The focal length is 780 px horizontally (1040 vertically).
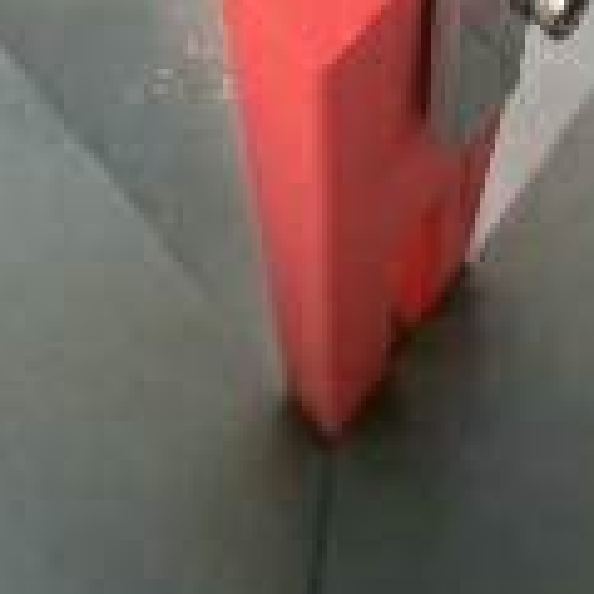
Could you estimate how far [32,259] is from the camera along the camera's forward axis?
0.228 metres

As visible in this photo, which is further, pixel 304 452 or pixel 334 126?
pixel 304 452

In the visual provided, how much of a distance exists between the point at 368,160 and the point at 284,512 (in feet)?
0.323

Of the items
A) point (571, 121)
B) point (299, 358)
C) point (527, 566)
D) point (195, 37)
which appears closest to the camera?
point (527, 566)

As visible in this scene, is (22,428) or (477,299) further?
(477,299)

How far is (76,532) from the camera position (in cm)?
17.7

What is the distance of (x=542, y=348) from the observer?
191 mm

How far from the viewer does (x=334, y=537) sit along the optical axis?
0.679 feet

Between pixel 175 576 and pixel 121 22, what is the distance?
19.4 centimetres

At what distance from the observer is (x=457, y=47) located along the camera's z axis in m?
0.116

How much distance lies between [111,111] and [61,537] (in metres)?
0.158

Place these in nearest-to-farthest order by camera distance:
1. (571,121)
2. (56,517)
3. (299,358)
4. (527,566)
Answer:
(527,566), (56,517), (299,358), (571,121)

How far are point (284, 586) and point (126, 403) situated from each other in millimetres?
54

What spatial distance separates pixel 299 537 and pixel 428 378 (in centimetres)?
5.0

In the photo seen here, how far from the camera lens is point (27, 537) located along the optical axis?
171mm

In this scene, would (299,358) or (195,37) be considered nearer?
(299,358)

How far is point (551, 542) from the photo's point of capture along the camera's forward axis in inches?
5.85

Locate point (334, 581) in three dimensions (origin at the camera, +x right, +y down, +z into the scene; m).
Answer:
(0.010, 0.052, 0.195)

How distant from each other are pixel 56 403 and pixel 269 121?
0.095m

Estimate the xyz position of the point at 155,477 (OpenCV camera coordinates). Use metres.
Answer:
(-0.034, 0.033, 0.197)

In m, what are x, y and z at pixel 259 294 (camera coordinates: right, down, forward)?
(-0.012, -0.001, 0.266)

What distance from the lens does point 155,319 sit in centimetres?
23.7

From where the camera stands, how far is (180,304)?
0.247 meters
